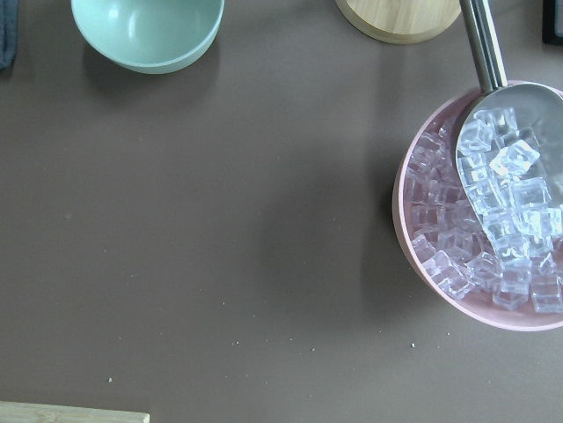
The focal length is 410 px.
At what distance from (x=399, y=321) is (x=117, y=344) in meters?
0.272

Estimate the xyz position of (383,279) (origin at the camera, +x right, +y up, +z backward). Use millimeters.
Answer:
(100, -69, -403)

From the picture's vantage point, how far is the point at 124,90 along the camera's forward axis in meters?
0.408

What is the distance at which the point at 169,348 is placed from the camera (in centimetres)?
38.5

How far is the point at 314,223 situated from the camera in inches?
15.95

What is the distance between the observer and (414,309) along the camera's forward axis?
1.318 feet

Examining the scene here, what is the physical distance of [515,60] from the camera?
0.437m

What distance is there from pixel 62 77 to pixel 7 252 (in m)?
0.178

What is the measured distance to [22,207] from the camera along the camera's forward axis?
1.282 ft

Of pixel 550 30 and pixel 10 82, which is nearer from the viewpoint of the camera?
pixel 10 82

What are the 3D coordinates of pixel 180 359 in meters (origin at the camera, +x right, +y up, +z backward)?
(-0.096, -0.142, -0.385)

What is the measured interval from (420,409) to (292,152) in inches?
11.03

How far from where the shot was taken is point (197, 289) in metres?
0.392

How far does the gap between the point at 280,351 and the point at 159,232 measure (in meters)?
0.164

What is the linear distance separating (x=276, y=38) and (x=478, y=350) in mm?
375

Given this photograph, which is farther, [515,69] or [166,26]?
[515,69]

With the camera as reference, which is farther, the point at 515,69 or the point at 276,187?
the point at 515,69

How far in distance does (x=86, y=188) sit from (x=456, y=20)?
1.386 ft

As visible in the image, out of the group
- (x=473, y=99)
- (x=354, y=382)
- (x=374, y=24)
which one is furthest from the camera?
(x=374, y=24)

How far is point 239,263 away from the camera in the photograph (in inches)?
15.64

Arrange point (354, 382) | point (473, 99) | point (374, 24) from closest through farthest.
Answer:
point (473, 99), point (354, 382), point (374, 24)

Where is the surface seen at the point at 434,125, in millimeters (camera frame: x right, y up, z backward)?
(125, 70, -336)

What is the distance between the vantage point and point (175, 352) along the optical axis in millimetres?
385
